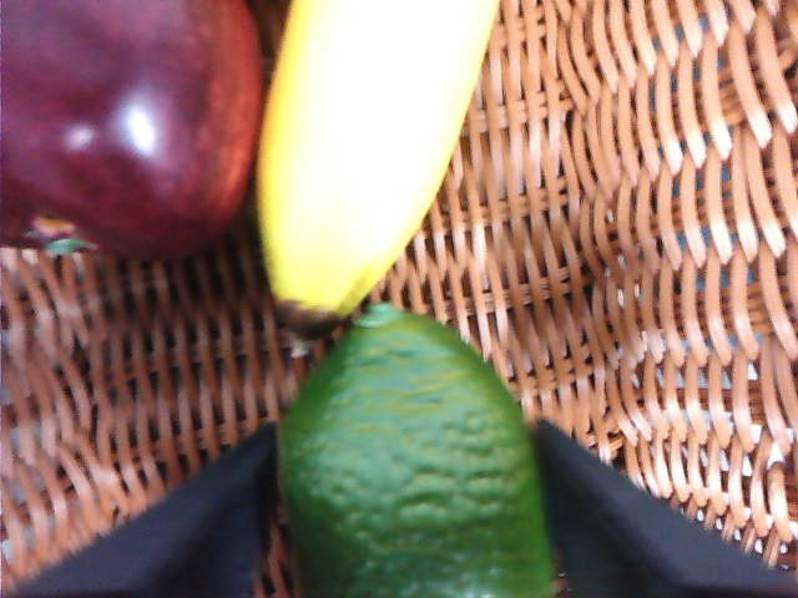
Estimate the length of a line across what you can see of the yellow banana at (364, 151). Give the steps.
Physical size ≈ 3.7 cm
Opposite edges: (263, 127), (447, 171)
Size in the image = √((447 − 263)² + (171 − 127)²) = 189 px
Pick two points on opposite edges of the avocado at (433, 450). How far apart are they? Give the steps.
Physical size ≈ 4.4 cm
Opposite edges: (278, 450), (533, 450)
Size in the image = 533 − 278 = 255 px
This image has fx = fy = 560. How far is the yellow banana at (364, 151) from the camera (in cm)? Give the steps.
Depth = focal length × physical size / size in the image = 560 × 3.7 / 189 = 11.0 cm
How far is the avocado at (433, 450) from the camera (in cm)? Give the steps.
Depth = focal length × physical size / size in the image = 560 × 4.4 / 255 = 9.7 cm
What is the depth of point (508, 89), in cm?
14.9
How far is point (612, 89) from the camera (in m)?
0.136
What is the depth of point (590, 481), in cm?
9.2
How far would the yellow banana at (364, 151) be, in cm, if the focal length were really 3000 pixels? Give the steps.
Depth = focal length × physical size / size in the image = 3000 × 3.7 / 189 = 58.7 cm
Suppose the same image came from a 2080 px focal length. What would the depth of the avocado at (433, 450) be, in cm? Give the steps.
Depth = focal length × physical size / size in the image = 2080 × 4.4 / 255 = 35.9 cm
